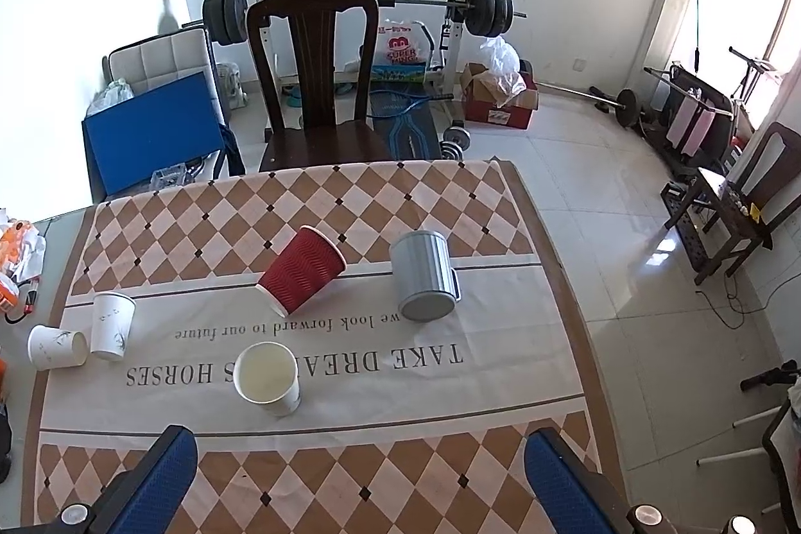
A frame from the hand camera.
Query: True or false: the blue board near (168, 125) is not larger than the red cup in real life?
Result: False.
Query: Comparing the blue board near (168, 125) with the grey mug, is it an error to call the blue board near (168, 125) the larger one?
Result: No.
Query: If one sentence says the blue board near (168, 125) is not left of centre and another says the blue board near (168, 125) is not right of centre, which sentence is wrong, the first or the second?
Result: The first.
